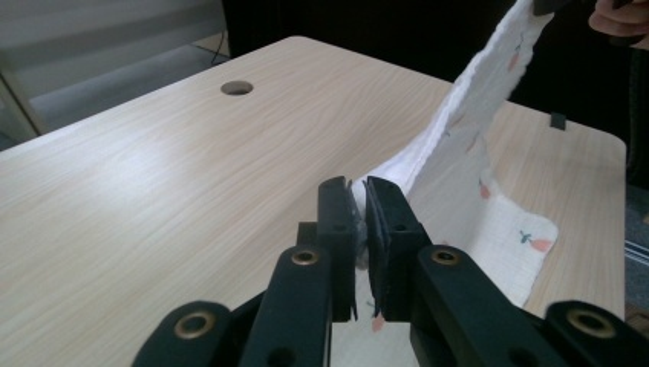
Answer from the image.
### What distance separates the point at (103, 198) from the point at (156, 149)? (Unit: mm)
86 mm.

### camera to the point at (156, 149) longer than camera to the point at (103, 198)?
Yep.

### Looking at this photo, what's the depth of the point at (210, 184)? (Unit: mm)
355 mm.

### Is the point at (496, 144) less than 200 mm away from where the picture was taken?
Nope.

### How far does the point at (346, 271) lie from the point of view of this shot? (Unit: mm)
77 mm.

### Estimate depth: the point at (418, 115). (Unit: mm)
483 mm.

### how far away is the point at (579, 133) from the camera in this shot
(Unit: mm)
471 mm.

### Next, the distance between the point at (346, 271) and the point at (496, 144). (Unit: mm)
431 mm.

